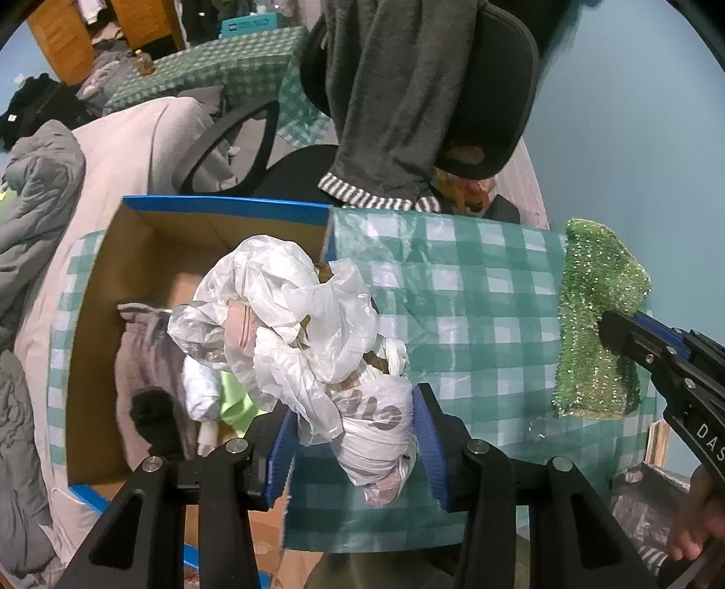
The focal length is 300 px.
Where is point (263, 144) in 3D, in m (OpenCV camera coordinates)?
(-0.229, -0.357, 0.602)

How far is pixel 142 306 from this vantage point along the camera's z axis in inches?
8.79

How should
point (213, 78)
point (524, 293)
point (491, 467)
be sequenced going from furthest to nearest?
point (213, 78)
point (524, 293)
point (491, 467)

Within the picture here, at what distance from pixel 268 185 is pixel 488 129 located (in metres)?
0.466

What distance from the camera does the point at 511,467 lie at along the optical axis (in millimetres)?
62

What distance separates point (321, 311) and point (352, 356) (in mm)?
20

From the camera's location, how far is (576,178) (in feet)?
1.847

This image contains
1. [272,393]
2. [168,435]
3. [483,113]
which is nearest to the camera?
[272,393]

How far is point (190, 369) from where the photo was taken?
234 millimetres

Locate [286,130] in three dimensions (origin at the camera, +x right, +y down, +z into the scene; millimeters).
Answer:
(-365, -813, 1261)

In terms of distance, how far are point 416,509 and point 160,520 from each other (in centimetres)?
28.9

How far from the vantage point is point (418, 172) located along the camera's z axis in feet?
1.845

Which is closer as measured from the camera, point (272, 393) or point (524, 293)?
point (272, 393)

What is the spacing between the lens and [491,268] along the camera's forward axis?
331mm

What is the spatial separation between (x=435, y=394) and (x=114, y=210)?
93.4 centimetres

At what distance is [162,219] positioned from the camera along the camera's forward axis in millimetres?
249

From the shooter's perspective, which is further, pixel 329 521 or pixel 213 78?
pixel 213 78

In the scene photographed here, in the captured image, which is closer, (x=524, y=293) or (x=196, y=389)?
(x=196, y=389)

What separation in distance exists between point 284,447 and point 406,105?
1.856 feet

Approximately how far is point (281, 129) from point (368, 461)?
1514 millimetres

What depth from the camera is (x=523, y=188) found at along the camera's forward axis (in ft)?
2.735

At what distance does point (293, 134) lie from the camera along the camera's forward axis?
125.8 cm

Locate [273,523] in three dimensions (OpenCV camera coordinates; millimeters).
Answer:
(-93, 238, 230)
